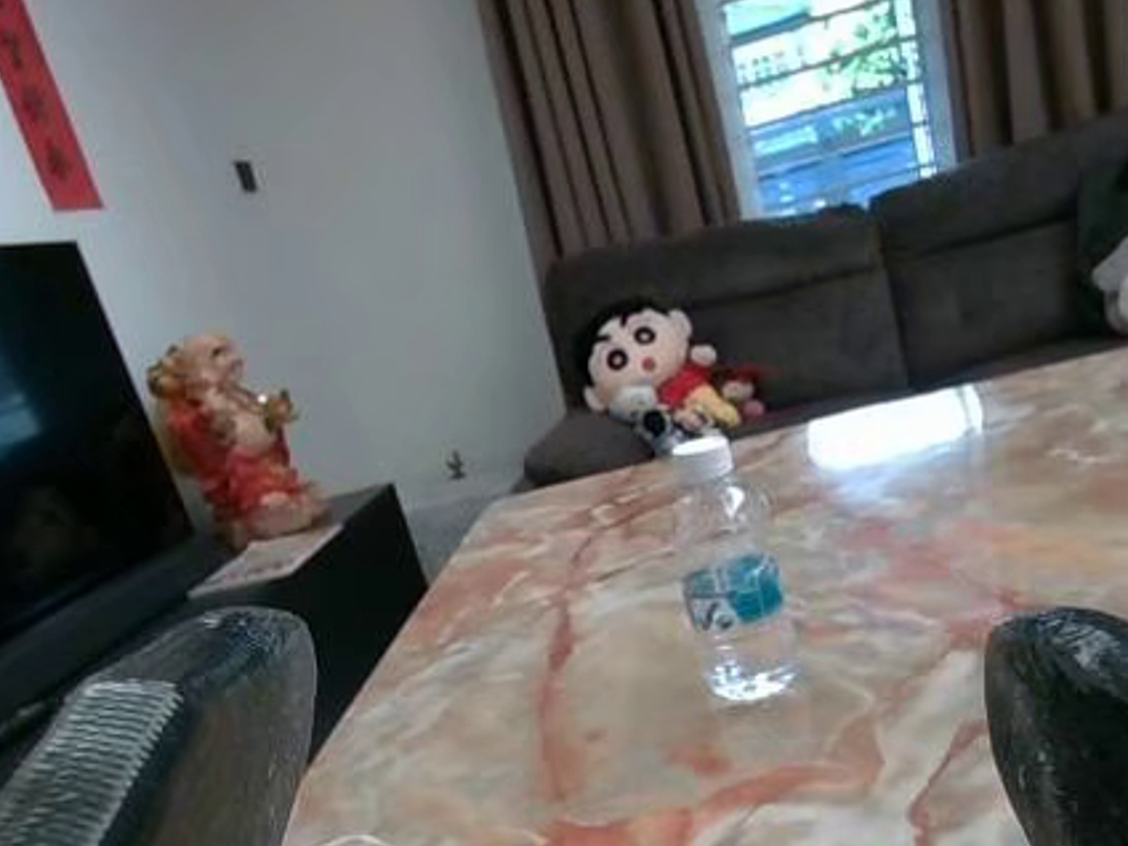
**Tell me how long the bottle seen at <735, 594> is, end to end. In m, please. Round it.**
Around 0.14 meters

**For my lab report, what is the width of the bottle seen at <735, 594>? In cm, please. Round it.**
Around 5 centimeters

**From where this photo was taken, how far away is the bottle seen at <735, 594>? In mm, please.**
Around 558 millimeters

